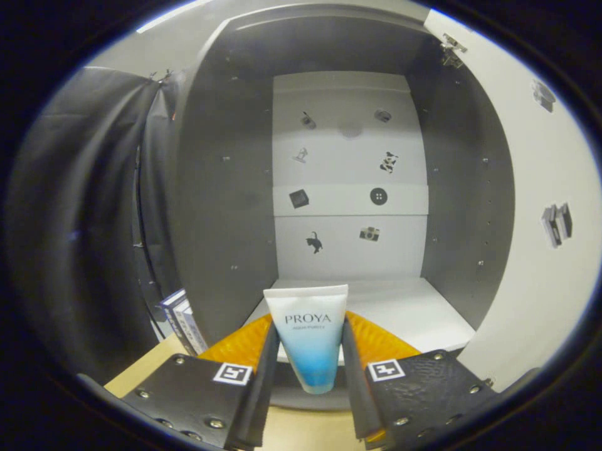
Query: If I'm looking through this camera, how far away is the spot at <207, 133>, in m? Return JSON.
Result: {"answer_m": 0.204}
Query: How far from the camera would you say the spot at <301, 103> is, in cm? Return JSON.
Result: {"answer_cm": 43.2}
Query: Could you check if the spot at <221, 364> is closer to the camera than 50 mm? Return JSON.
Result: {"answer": false}
